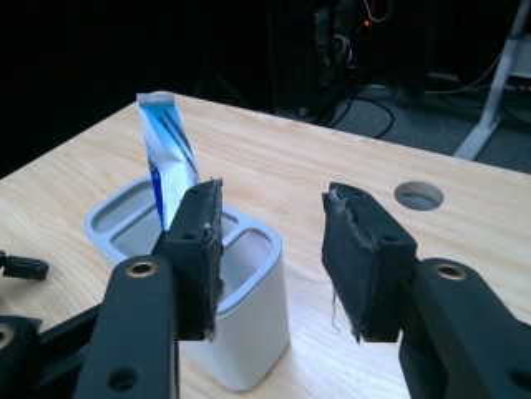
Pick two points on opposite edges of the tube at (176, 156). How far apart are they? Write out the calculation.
True size ≈ 3.1 cm
Opposite edges: (148, 162), (192, 154)
Apparent size = √((192 − 148)² + (162 − 154)²) = 45 px
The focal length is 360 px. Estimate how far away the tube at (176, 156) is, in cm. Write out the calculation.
Distance = focal length × true size ÷ apparent size = 360 × 3.1 ÷ 45 = 24.8 cm
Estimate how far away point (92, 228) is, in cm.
26.3
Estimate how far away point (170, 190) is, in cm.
24.6
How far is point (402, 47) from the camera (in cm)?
156.5
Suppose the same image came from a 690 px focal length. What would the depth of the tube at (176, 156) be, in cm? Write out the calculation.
Distance = focal length × true size ÷ apparent size = 690 × 3.1 ÷ 45 = 47.5 cm
